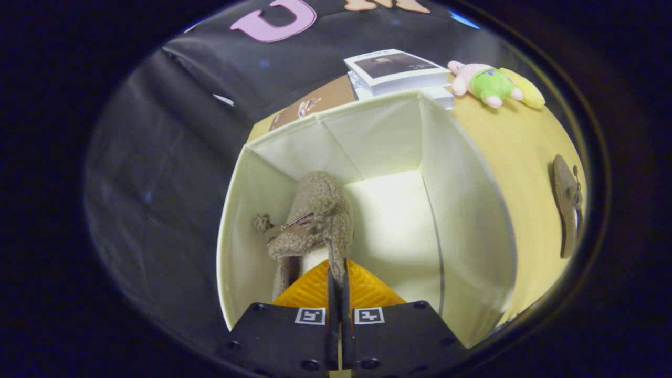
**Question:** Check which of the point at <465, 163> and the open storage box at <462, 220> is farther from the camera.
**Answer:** open storage box at <462, 220>

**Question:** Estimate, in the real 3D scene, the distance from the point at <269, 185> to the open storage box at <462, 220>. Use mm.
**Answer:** 227

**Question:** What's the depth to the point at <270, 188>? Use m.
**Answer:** 0.219

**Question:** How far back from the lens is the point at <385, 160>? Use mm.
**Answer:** 225

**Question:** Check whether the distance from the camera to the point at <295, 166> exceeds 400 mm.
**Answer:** No.

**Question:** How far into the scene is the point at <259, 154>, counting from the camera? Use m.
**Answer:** 0.200

